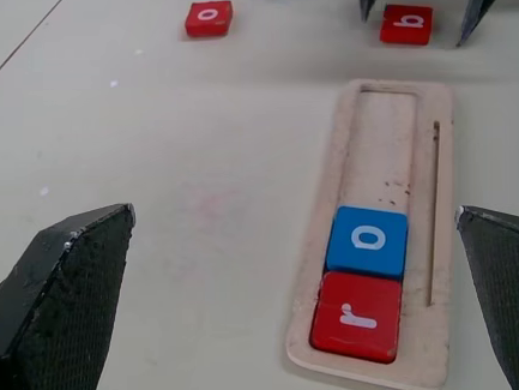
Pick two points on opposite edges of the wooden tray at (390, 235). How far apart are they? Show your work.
True size ≈ 6.0 cm
Edge pixels: (307, 231), (450, 239)
Apparent size = √((450 - 307)² + (239 - 231)²) = 143 px
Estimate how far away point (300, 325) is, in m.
0.18
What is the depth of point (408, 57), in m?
0.28
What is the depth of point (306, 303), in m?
0.18
